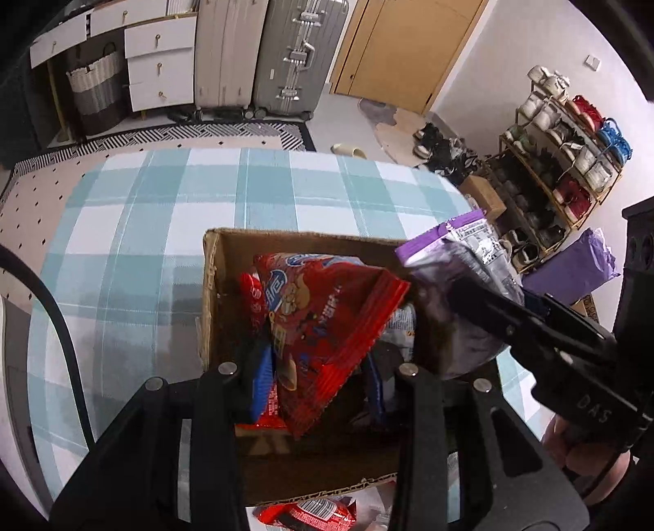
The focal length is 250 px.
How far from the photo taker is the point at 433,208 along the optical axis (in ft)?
1.487

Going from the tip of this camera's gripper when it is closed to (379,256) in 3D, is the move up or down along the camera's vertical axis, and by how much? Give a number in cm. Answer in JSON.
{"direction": "up", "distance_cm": 3.5}

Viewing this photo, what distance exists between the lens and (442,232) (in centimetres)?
16.9

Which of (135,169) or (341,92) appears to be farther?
(341,92)

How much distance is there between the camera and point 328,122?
1552 mm

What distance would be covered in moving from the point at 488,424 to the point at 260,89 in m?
1.560

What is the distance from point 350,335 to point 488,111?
7.929 feet

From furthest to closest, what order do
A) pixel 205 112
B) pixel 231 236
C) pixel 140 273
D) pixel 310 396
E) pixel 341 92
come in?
1. pixel 341 92
2. pixel 205 112
3. pixel 140 273
4. pixel 231 236
5. pixel 310 396

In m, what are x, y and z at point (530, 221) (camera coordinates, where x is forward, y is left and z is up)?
(1.164, -1.321, 0.222)

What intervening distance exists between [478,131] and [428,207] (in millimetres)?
1995

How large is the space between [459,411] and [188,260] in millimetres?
294

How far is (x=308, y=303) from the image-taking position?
3.78 inches

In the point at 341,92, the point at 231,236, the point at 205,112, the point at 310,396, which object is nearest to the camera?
the point at 310,396

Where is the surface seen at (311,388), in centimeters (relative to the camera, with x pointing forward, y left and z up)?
(8.7, 0.3, -5.0)

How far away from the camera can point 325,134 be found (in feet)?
4.759

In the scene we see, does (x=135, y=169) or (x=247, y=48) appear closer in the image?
(x=135, y=169)

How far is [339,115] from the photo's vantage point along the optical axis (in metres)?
1.654

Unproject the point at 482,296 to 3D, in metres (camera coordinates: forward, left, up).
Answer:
(0.137, -0.105, -0.026)

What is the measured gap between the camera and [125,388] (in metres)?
0.174

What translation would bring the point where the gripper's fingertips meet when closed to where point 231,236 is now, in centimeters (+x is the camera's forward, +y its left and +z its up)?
(4.1, 6.3, 4.9)

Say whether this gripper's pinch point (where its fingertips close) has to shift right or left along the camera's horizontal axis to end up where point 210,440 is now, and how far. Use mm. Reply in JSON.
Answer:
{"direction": "left", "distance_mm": 27}

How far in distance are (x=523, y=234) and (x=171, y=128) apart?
230.2 centimetres

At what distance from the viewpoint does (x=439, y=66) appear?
5.321 ft

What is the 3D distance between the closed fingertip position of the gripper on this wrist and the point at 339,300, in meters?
0.048

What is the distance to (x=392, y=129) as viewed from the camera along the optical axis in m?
1.772

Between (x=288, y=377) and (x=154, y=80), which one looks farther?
(x=154, y=80)

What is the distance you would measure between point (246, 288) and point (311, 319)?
0.128m
